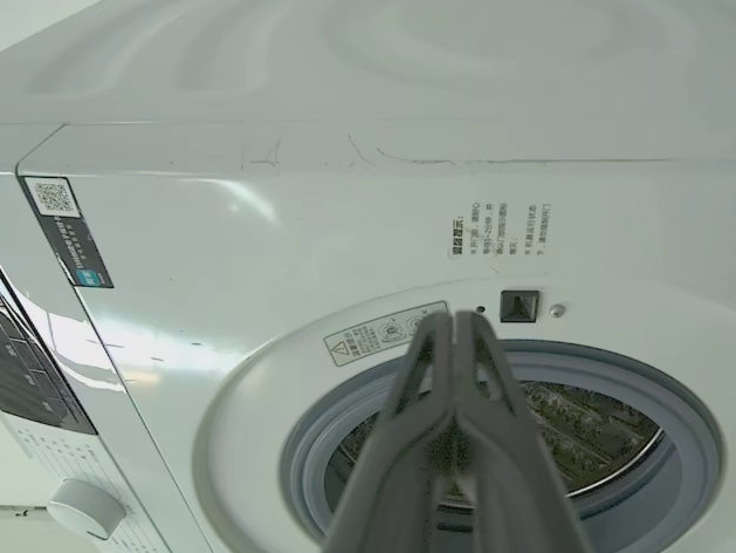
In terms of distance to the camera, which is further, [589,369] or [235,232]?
[589,369]

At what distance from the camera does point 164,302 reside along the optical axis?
335mm

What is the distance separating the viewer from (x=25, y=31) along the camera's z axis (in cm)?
83.4

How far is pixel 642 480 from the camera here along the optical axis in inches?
20.38

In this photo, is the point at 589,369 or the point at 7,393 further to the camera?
the point at 7,393

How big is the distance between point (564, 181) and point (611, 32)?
0.242 meters

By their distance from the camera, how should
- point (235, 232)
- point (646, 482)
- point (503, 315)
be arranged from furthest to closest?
point (646, 482) > point (503, 315) > point (235, 232)

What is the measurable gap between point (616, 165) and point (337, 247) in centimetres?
14.0

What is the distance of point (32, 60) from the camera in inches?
16.51

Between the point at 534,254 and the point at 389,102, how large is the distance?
4.72 inches

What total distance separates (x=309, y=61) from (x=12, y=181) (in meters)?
0.192

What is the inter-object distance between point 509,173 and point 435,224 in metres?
0.044

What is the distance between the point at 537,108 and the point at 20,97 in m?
0.296

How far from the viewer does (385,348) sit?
365 millimetres

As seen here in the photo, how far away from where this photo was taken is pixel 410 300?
0.337m

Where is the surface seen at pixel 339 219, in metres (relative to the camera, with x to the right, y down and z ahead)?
(-0.013, -0.028, 0.287)

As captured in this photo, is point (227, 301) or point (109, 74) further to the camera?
point (109, 74)

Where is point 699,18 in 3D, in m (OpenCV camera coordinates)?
(0.277, -0.219, 0.457)

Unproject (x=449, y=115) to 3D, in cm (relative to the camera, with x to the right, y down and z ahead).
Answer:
(4.3, -8.5, 30.5)

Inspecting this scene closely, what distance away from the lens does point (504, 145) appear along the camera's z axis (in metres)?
0.272

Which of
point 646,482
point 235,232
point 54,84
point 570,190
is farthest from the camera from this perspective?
point 646,482

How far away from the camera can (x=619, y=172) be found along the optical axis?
25.5 centimetres

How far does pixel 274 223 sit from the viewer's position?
0.293m
